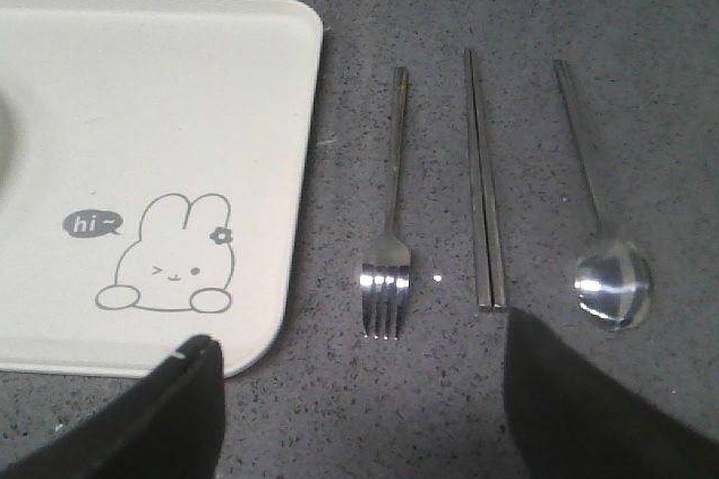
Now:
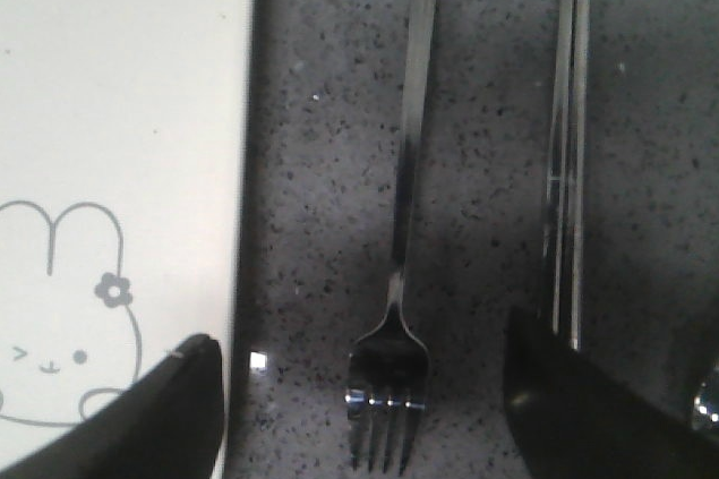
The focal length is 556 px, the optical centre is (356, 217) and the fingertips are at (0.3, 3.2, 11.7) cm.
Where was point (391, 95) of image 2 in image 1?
[383, 146]
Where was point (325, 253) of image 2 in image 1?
[347, 218]
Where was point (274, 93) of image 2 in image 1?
[320, 146]
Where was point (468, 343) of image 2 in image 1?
[434, 263]
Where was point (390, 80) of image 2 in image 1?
[382, 140]
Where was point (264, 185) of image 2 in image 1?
[313, 187]
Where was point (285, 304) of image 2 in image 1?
[323, 244]
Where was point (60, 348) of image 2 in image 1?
[183, 267]
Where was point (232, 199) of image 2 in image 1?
[296, 186]
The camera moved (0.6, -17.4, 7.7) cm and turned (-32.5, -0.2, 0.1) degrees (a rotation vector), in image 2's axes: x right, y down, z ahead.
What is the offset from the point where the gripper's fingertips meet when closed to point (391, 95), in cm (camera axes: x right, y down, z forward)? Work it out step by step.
In image 1: (383, 146)
Lens distortion: small
With the camera's turn undone = (383, 146) rotated by (32.5, 0.2, -0.1) degrees = (393, -246)
Shift in y = -246 - 95 = -341 px
Pixels from centre = -246 - 217 = -463 px
Depth = (focal length * move down - pixels from centre * move ahead) / shift = (556 * (-17.4) - (-463) * 7.7) / (-341) = (-9674.4 - (-3565.1)) / (-341) = -6109.3 / (-341) = 17.9 cm
Right of the camera = (x - centre x) * depth / focal length = (391 - 356) * 17.9 / 556 = 1.1 cm
Down from the camera = (y - centre y) * depth / focal length = (95 - 217) * 17.9 / 556 = -3.9 cm
From the fingertips = (right, down, depth) - fingertips = (1.1, -3.9, 17.9) - (0.3, 3.2, 11.7) = (0.8, -7.1, 6.2) cm
Would closing now pinch that exact spot? no
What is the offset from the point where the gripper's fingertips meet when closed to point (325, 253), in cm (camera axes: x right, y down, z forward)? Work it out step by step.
In image 1: (347, 218)
Lens distortion: small
With the camera's turn undone = (347, 218) rotated by (32.5, 0.2, -0.1) degrees = (347, -136)
Shift in y = -136 - 253 = -389 px
Pixels from centre = -136 - 217 = -353 px
Depth = (focal length * move down - pixels from centre * move ahead) / shift = (556 * (-17.4) - (-353) * 7.7) / (-389) = (-9674.4 - (-2718.1)) / (-389) = -6956.3 / (-389) = 17.9 cm
Right of the camera = (x - centre x) * depth / focal length = (325 - 356) * 17.9 / 556 = -1.0 cm
Down from the camera = (y - centre y) * depth / focal length = (253 - 217) * 17.9 / 556 = 1.2 cm
From the fingertips = (right, down, depth) - fingertips = (-1.0, 1.2, 17.9) - (0.3, 3.2, 11.7) = (-1.3, -2.0, 6.2) cm
Would closing now pinch that exact spot? no
